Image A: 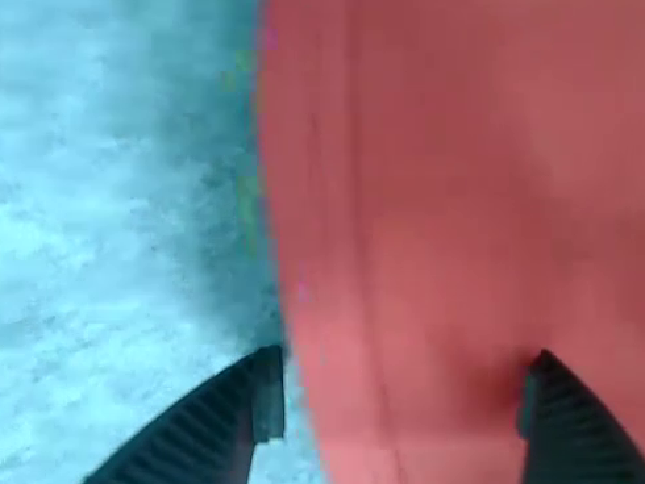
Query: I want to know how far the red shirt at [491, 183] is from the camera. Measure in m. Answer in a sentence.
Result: The depth is 0.110 m.
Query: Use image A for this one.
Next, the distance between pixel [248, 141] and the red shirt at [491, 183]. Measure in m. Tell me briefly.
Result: Estimated: 0.045 m.
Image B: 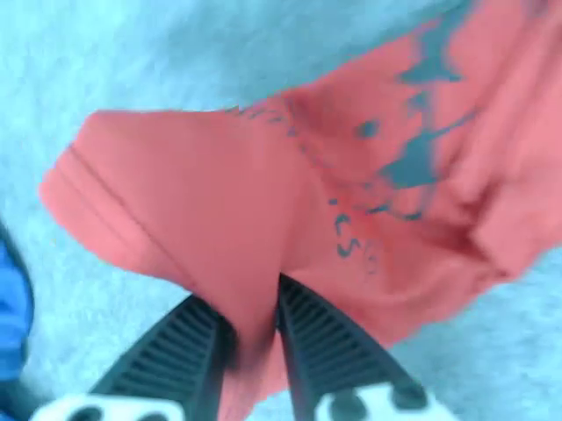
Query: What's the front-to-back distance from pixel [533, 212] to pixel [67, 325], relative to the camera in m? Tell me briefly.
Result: 0.057 m farther.
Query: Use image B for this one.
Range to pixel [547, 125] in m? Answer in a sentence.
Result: It's roughly 0.172 m from the lens.
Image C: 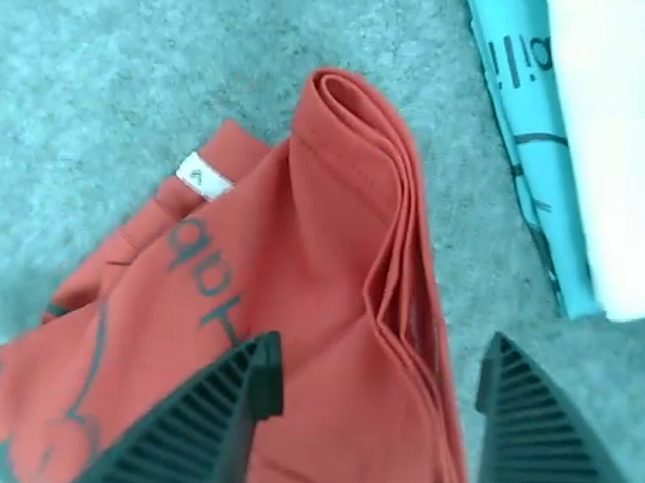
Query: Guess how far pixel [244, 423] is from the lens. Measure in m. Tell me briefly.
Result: About 0.104 m.
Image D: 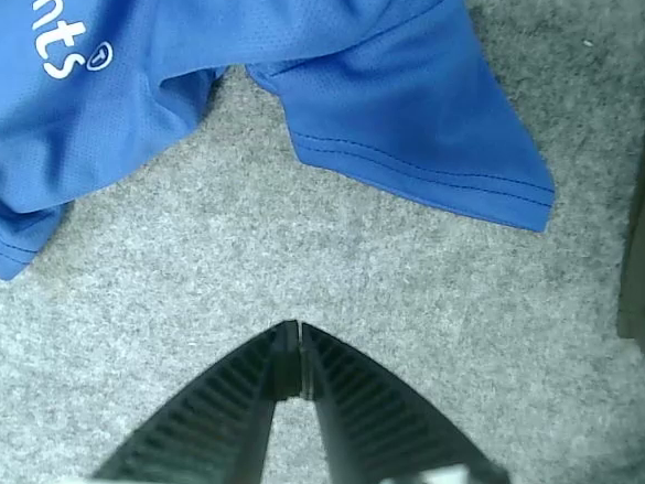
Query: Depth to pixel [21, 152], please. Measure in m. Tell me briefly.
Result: About 0.185 m.
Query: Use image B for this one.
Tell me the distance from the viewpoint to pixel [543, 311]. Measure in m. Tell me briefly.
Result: 0.212 m.
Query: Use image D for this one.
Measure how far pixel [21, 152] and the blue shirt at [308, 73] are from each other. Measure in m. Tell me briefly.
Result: 0.111 m
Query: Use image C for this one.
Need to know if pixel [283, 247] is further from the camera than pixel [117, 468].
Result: Yes.
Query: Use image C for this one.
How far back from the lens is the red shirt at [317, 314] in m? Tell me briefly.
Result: Maybe 0.164 m.
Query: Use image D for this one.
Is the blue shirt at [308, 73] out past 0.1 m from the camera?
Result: Yes.
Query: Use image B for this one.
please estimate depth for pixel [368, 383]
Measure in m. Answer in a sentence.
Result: The depth is 0.080 m.
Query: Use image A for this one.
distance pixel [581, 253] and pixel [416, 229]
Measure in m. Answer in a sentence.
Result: That's roughly 0.033 m.
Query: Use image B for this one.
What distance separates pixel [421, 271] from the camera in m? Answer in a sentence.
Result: The depth is 0.190 m.
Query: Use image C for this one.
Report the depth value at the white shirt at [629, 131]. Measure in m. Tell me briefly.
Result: Maybe 0.177 m.
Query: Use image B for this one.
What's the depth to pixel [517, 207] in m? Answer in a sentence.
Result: I'd say 0.178 m.
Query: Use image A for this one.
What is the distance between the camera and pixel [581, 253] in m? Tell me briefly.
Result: Maybe 0.116 m.
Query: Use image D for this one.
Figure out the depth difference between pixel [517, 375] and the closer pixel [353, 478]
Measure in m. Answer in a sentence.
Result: Pixel [517, 375] is farther by 0.139 m.
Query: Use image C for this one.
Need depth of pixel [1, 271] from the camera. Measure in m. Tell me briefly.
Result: Around 0.208 m.
